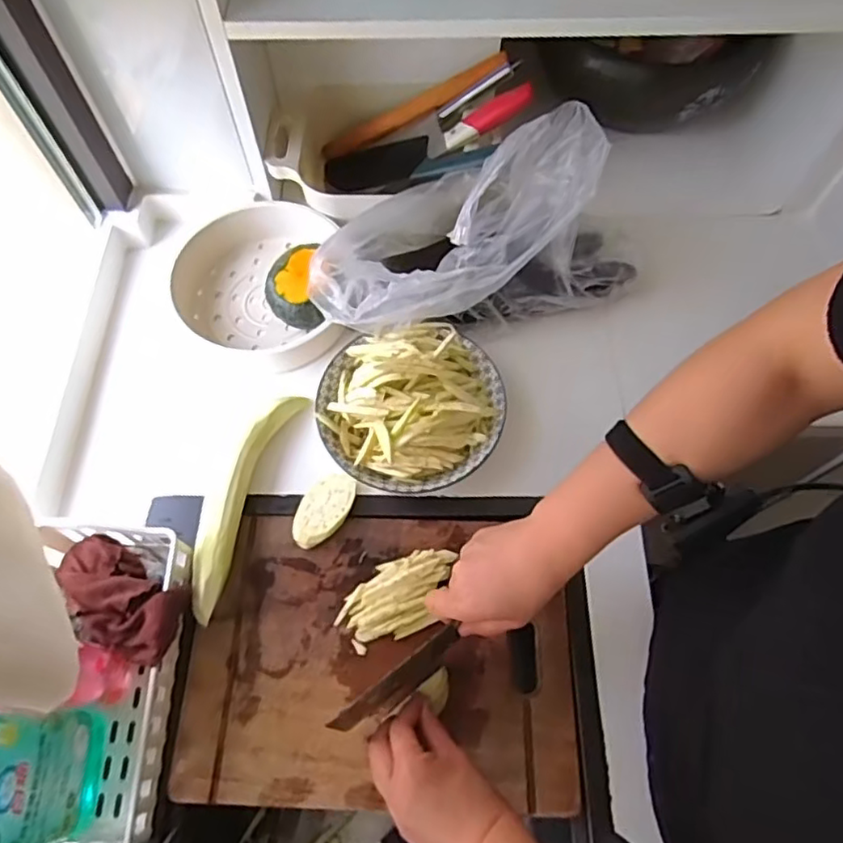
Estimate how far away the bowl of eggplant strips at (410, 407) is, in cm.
65.7
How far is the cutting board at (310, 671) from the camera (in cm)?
59.8
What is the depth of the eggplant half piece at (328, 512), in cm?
65.1
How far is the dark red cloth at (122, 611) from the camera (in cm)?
56.5
